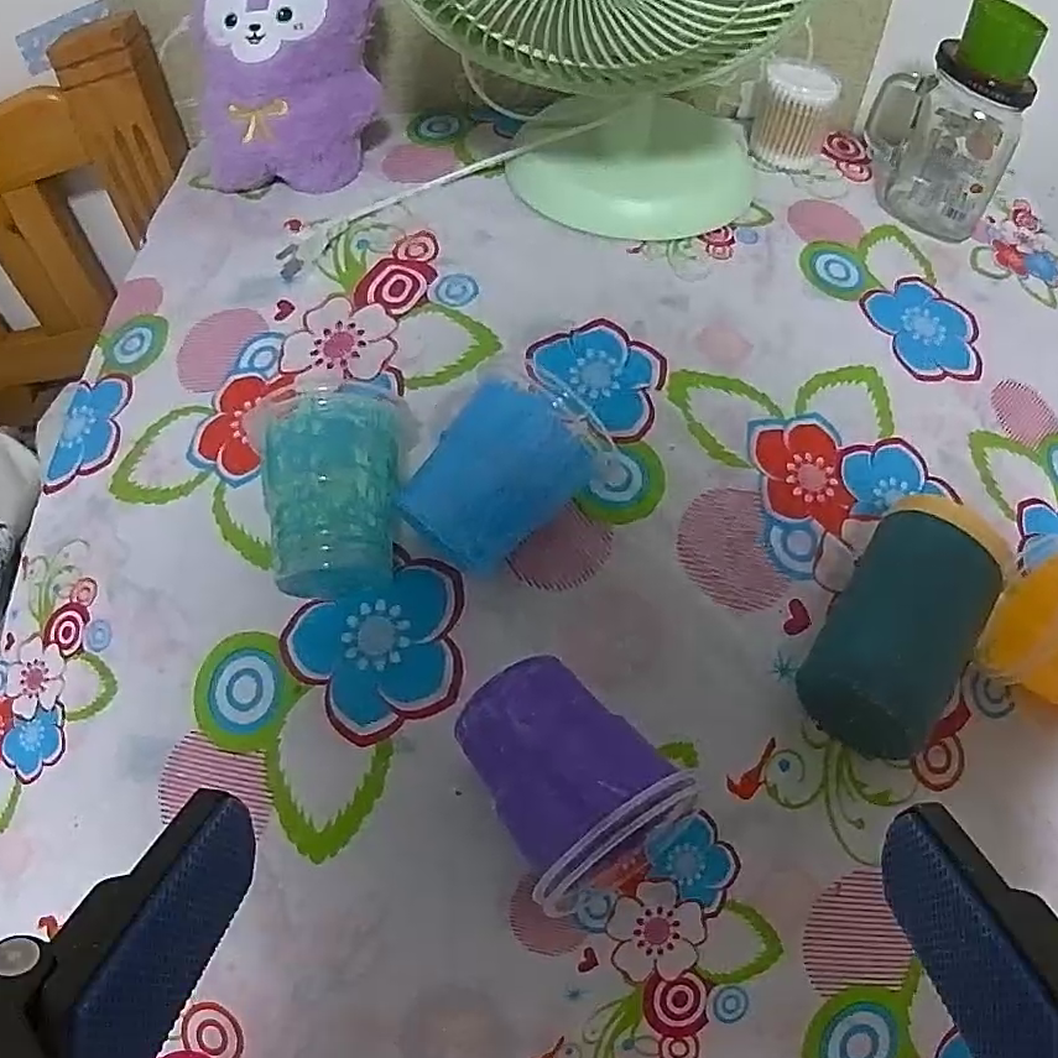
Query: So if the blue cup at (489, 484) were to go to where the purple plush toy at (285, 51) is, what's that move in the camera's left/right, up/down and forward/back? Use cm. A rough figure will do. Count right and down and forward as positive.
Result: -15, -30, +7
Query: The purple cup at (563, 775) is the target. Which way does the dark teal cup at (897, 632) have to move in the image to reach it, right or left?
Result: left
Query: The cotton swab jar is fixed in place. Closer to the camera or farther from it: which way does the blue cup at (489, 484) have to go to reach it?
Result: farther
